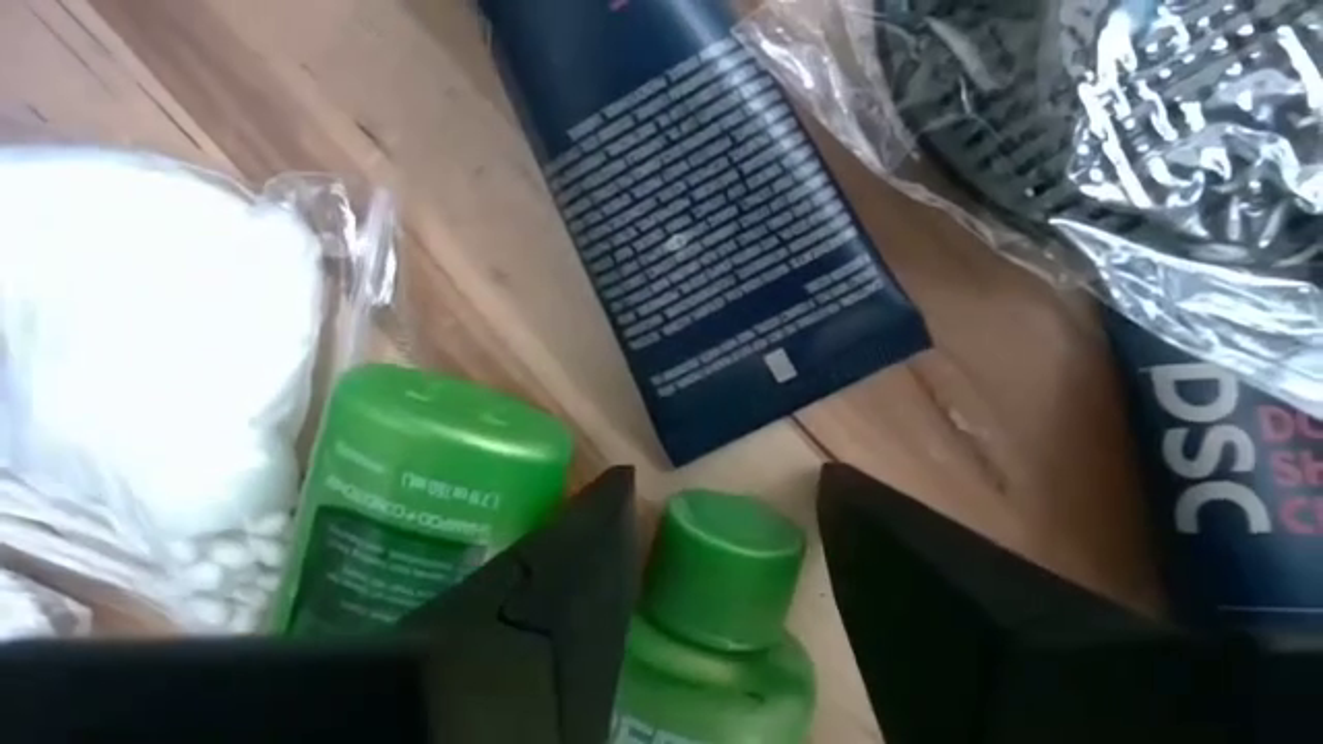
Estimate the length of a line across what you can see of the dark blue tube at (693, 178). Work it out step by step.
Actual size ≈ 3.7 cm
Opposite edges: (571, 237), (804, 126)
Size in the image = √((804 − 571)² + (237 − 126)²) = 258 px
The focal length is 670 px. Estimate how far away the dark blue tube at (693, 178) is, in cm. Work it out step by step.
Distance from the camera = focal length × actual size / size in the image = 670 × 3.7 / 258 = 9.6 cm
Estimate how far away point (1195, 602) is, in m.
0.091
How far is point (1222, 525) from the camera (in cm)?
8.8
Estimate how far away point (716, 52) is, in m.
0.089
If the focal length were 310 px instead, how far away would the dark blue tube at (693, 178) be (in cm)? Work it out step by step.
Distance from the camera = focal length × actual size / size in the image = 310 × 3.7 / 258 = 4.4 cm
